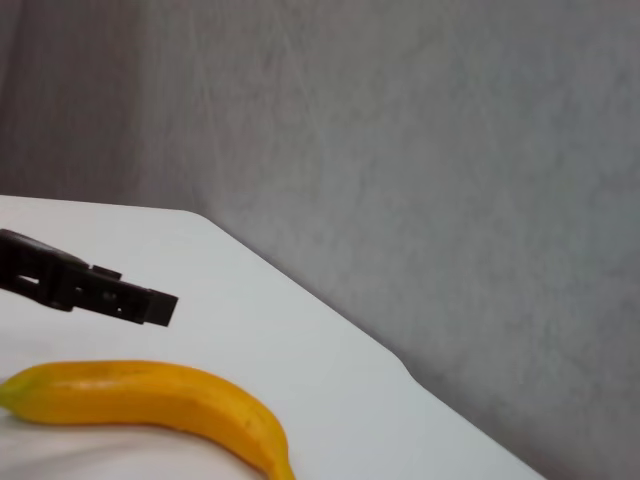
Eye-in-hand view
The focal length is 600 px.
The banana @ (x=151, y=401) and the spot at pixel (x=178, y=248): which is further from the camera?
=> The spot at pixel (x=178, y=248).
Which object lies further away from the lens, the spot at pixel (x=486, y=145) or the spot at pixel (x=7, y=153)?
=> The spot at pixel (x=7, y=153).
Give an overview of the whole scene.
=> A yellow banana lies on a white surface, partly cut off at the edges of the photo. A black gripper finger reaches in from the left above it. Behind the white surface is a plain, mottled grey background.
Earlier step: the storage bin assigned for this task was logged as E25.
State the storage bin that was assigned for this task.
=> The assigned storage bin is E25.
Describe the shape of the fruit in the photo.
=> Long and curved, narrowing at the ends
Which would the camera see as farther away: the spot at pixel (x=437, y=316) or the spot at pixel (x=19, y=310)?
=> The spot at pixel (x=437, y=316).
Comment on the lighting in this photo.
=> The lighting is soft and even, with the white surface much brighter than the grey background.
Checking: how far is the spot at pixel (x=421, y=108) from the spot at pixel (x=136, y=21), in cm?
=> Around 62.5 centimeters.
